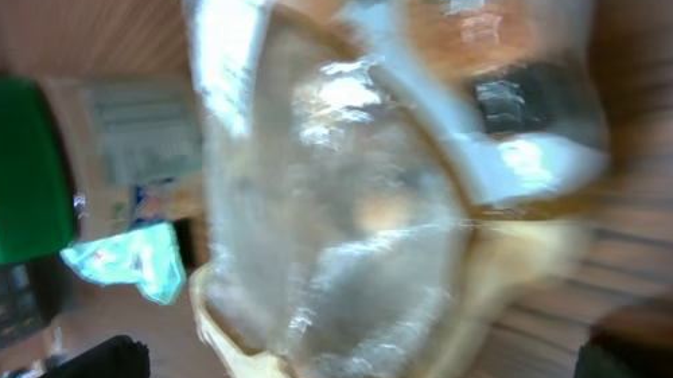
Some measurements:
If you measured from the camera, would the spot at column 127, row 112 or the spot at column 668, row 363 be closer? The spot at column 668, row 363
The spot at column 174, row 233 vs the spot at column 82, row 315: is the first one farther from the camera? No
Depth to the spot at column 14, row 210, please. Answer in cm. 14.2 cm
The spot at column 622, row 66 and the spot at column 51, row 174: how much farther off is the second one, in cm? 7.1 cm
